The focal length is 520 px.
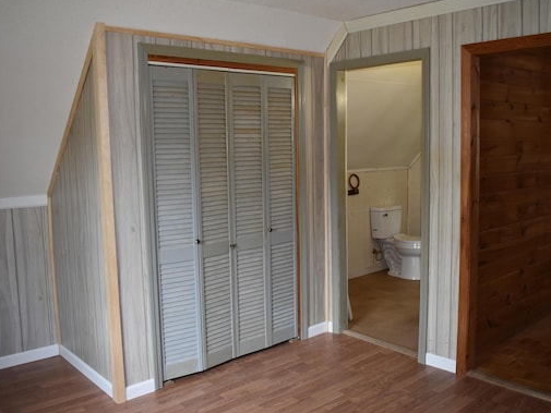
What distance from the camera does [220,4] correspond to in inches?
126

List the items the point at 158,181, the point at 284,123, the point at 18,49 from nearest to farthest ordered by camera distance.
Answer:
the point at 18,49 → the point at 158,181 → the point at 284,123

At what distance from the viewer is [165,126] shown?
3.13m

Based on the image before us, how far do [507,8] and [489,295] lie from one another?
190cm

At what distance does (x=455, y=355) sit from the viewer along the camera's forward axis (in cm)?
338

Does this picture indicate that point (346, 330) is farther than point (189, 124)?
Yes

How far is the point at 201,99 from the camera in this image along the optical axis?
3.26 meters

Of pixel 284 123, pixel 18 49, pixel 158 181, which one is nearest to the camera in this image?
pixel 18 49

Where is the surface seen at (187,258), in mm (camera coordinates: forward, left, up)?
(3289, 552, -328)

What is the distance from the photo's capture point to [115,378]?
10.0 ft

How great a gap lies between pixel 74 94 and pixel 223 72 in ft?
2.96

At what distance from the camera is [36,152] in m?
3.34

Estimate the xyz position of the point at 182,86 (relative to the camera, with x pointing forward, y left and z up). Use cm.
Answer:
(318, 56, 73)

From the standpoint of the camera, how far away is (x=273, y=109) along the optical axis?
365cm

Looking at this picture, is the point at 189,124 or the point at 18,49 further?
the point at 189,124

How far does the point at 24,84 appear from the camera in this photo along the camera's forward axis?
2.85 m

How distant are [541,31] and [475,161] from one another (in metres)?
0.83

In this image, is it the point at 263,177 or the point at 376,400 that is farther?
the point at 263,177

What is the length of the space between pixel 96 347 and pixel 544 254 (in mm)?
3505

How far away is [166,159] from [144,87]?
0.43 metres

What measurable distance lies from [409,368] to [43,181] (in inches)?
109

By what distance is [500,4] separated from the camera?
2.97 m

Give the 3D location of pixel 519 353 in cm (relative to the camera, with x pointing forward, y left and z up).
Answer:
(362, -171, -103)
